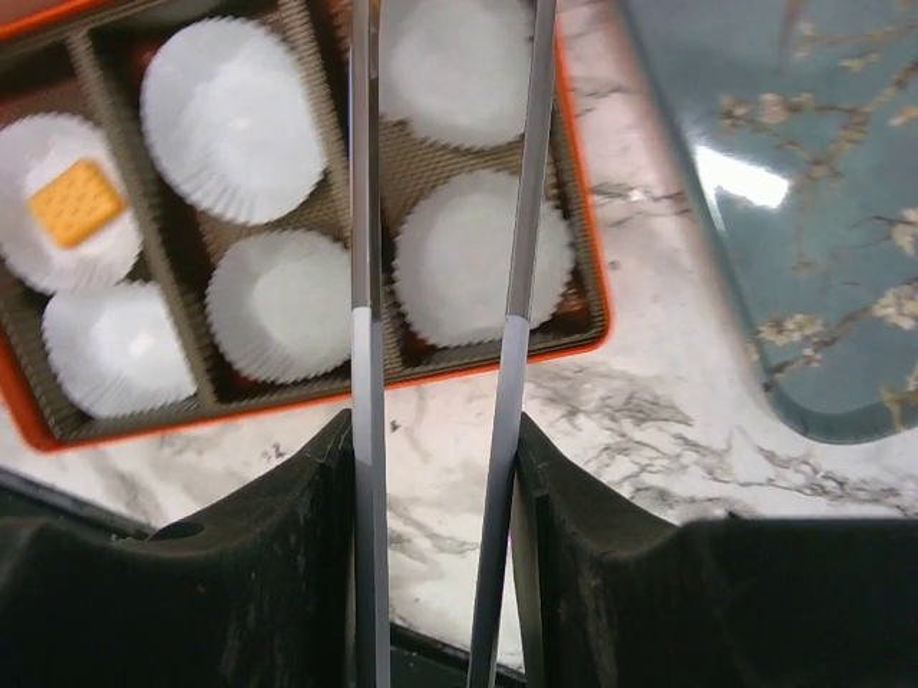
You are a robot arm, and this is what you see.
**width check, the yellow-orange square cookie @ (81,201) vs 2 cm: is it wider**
Yep

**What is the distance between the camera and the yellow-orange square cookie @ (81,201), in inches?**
Roughly 12.2 in.

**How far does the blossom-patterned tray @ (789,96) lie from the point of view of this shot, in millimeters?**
Close to 261 mm.

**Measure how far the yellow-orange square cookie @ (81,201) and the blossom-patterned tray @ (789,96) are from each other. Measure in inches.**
approx 14.6 in

